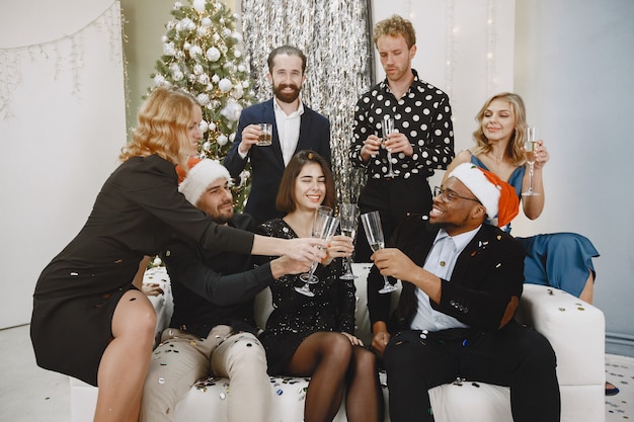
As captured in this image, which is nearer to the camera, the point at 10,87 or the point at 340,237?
the point at 340,237

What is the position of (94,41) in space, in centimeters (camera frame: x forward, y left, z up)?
(495, 203, 155)

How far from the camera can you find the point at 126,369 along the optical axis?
1.77 metres

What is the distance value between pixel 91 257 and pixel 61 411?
1581mm

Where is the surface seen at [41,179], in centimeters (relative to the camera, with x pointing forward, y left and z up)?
(466, 238, 27)

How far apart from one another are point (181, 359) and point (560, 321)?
1466mm

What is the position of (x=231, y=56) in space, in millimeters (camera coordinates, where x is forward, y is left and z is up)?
(4367, 692, 1253)

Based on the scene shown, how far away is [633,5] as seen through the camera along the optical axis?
141 inches

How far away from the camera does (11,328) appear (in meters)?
4.51

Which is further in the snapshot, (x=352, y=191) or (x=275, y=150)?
(x=352, y=191)

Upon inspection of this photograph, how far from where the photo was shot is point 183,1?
5.72 m

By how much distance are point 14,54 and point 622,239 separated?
4.90 metres

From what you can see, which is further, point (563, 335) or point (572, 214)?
point (572, 214)

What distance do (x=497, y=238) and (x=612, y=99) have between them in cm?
216

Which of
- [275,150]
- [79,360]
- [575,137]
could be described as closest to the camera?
[79,360]

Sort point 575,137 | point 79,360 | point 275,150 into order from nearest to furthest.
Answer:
1. point 79,360
2. point 275,150
3. point 575,137

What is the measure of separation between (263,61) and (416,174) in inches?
80.7

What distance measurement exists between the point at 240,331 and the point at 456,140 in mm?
2691

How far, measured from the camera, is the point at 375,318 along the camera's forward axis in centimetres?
245

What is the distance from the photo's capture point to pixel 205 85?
433 centimetres

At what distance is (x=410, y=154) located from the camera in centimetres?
305

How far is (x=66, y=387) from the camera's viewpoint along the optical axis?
3.33 m

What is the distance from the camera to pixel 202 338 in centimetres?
229
